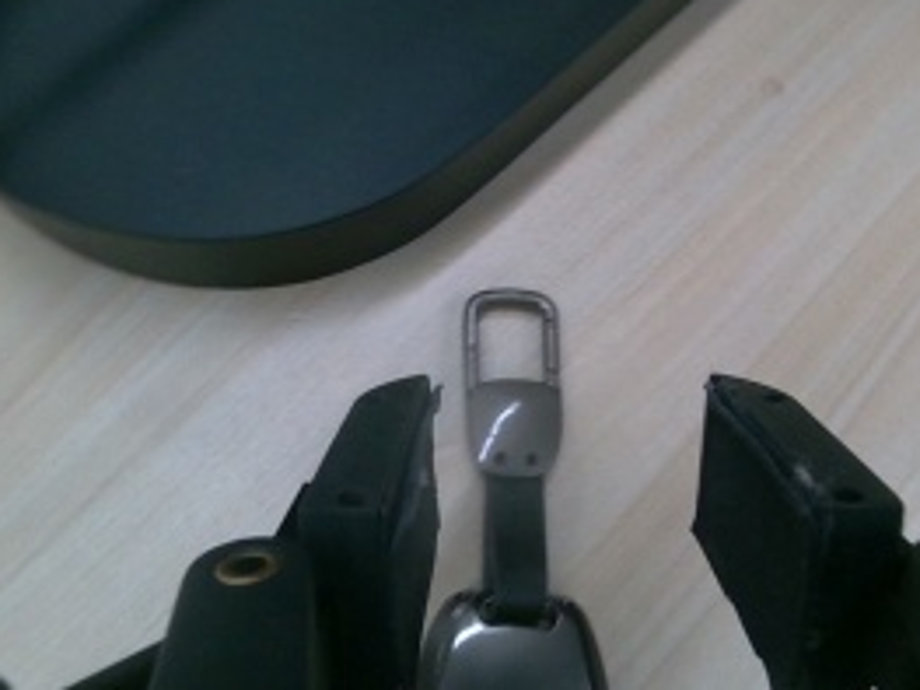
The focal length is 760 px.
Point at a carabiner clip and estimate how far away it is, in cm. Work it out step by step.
Position in the image: (515, 408)
Endpoints: (466, 383), (557, 383)
Size in pixels = 557 − 466 = 91 px
Physical size ≈ 2.0 cm
Distance from the camera = focal length × physical size / size in pixels = 760 × 2.0 / 91 = 16.7 cm
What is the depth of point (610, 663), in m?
0.161
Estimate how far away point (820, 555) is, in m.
0.070
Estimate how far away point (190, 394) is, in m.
0.162
